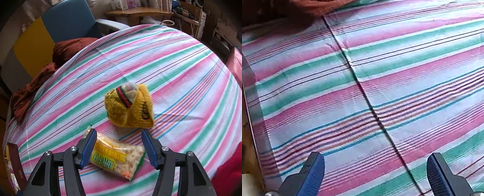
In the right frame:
Given the spot at (310, 157) and the spot at (357, 91), the farther one from the lens is the spot at (357, 91).
The photo places the bed at pixel (409, 81) at a depth of 24.4cm.
The depth of the spot at (445, 124) is 20.4cm.
Relative to the camera, the spot at (349, 156) sits at a depth of 18.7cm.
The camera depth at the spot at (455, 98) is 22.5cm.
In the real scene, the bed at pixel (409, 81) and the spot at (401, 119) are separated by 5.6cm, point to point.
Measured from the camera, the spot at (303, 155) is 19.0cm away.
